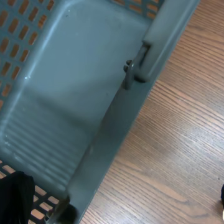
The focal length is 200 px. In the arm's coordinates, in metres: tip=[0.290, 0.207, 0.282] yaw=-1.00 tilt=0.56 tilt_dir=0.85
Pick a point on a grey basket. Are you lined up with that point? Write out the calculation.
Grey basket: at (51, 93)
Spot straight below the gripper: (150, 143)
Error right in the picture ≈ -0.192 m
Error up in the picture ≈ 0.092 m
Picture right, in the arm's axes = (cos(yaw), sin(yaw)) = (cos(-1.00), sin(-1.00)) = (0.540, -0.841)
Picture up, in the arm's axes = (-sin(yaw), cos(yaw)) = (0.841, 0.540)
Move = error right · picture right + error up · picture up = -0.192 · (0.540, -0.841) + 0.092 · (0.841, 0.540) = (-0.026, 0.211) m
Goal = tip + move = (0.290, 0.207) + (-0.026, 0.211) = (0.264, 0.418) m
Length of the move = √((-0.026)² + 0.211²) = 0.213 m
Lined up (within 0.02 m)? 0.213 ≥ 0.02, so no
